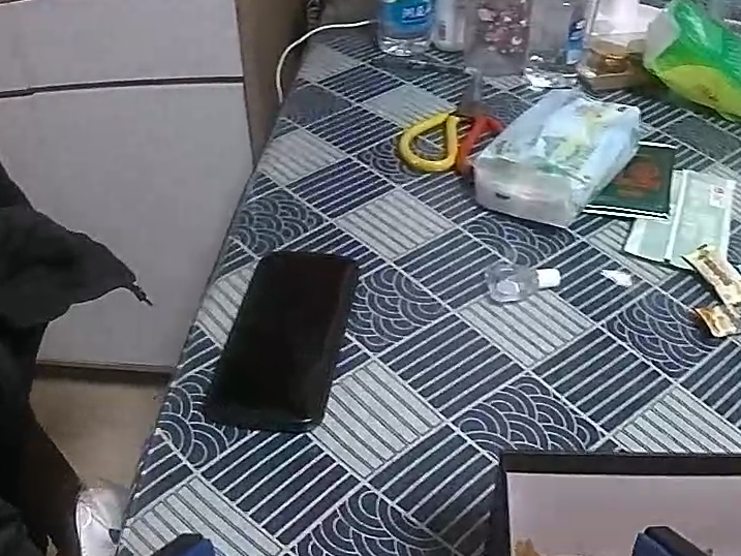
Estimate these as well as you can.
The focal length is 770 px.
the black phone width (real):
7.9 cm
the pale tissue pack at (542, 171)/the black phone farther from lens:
the pale tissue pack
